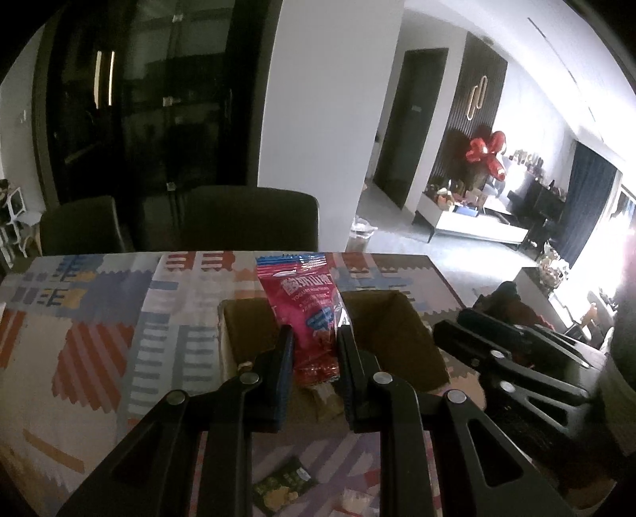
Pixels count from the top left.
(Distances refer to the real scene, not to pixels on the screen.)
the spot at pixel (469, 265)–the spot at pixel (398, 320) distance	2290 mm
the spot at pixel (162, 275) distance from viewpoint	461 mm
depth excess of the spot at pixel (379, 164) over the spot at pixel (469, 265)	1170 mm
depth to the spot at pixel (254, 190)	601 mm
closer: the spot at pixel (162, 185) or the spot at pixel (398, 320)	the spot at pixel (398, 320)
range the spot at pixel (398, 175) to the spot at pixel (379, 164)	556 mm
